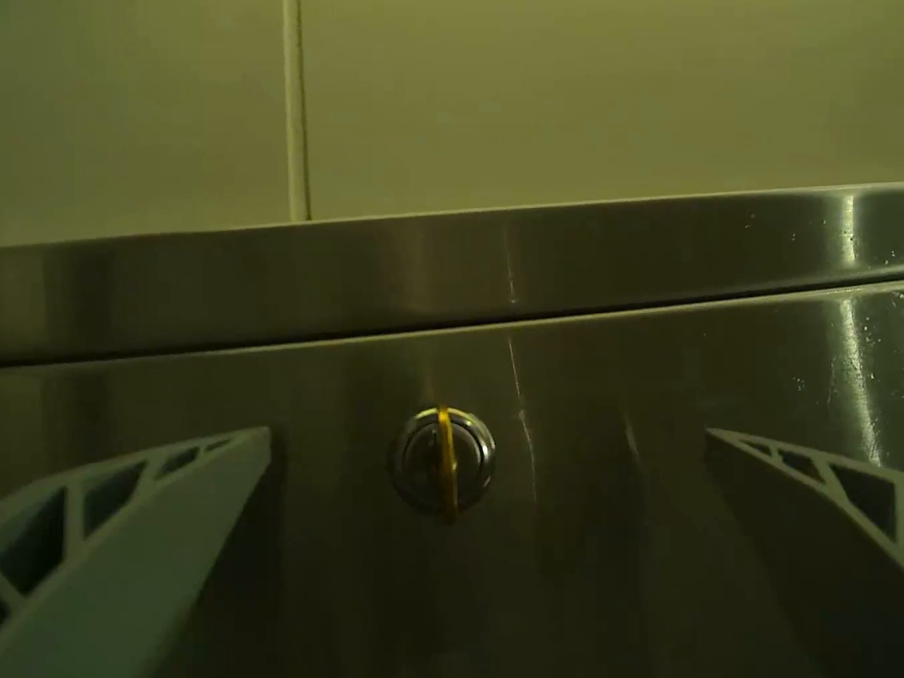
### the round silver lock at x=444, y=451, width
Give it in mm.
Something like 22mm.

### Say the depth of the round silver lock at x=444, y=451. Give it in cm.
13.4cm from the camera.

